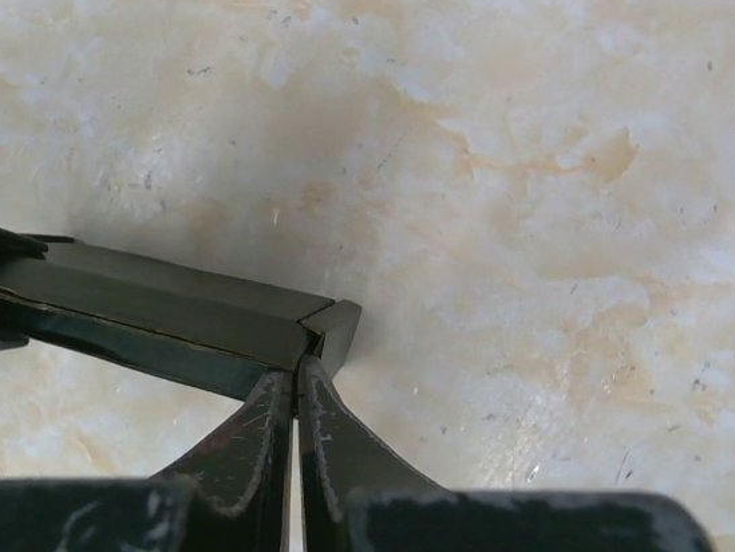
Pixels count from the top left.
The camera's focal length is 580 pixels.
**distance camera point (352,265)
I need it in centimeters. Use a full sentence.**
Measured from the camera, point (352,265) is 23.2 cm away.

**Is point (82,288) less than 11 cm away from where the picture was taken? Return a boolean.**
False

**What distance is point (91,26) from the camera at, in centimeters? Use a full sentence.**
The range from the camera to point (91,26) is 24.5 cm.

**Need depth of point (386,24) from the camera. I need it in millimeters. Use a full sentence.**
The range from the camera to point (386,24) is 234 mm.

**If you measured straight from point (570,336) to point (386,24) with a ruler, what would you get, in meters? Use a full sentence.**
Between point (570,336) and point (386,24), the distance is 0.141 m.

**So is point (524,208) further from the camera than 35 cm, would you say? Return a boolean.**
False

